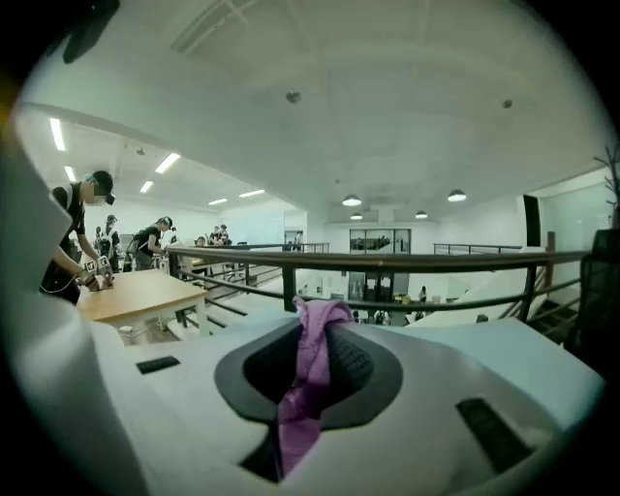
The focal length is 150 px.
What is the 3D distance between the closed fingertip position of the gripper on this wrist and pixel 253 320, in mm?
598

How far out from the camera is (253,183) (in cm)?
246.2

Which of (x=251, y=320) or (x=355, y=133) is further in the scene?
(x=355, y=133)

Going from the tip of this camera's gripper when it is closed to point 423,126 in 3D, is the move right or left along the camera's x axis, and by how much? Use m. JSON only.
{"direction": "right", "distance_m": 2.118}

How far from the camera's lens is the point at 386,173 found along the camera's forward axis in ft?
11.964

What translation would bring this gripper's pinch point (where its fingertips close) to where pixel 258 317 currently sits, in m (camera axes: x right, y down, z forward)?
(-0.236, 0.276, 0.501)

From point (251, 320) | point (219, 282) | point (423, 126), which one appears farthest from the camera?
point (423, 126)

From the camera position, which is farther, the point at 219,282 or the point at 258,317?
the point at 219,282

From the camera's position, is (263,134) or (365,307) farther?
(263,134)

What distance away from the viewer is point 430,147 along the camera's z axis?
2.306 metres

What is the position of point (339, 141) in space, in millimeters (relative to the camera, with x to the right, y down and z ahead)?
(610, -2252, 2786)

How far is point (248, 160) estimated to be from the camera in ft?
6.975

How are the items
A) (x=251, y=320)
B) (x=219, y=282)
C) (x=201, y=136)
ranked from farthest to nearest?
1. (x=201, y=136)
2. (x=219, y=282)
3. (x=251, y=320)

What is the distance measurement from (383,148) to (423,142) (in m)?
0.906

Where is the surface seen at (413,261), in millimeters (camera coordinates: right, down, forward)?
(431, 68, 549)

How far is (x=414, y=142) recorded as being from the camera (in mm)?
2357

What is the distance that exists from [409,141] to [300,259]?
3513mm

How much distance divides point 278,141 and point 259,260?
2.741 m

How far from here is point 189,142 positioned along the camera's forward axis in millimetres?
1227

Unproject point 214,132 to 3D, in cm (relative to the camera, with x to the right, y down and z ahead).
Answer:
(-129.1, -150.5, 145.1)

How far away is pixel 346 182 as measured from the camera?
4.357 metres

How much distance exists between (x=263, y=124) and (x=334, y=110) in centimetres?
126.4

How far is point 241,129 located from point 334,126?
5.634 feet

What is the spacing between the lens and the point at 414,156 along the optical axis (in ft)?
8.931

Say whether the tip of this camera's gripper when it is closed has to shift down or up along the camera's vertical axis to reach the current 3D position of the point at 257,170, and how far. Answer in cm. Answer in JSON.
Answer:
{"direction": "up", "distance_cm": 137.9}

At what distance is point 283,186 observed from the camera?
10.424 ft

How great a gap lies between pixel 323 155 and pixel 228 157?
2.274 meters
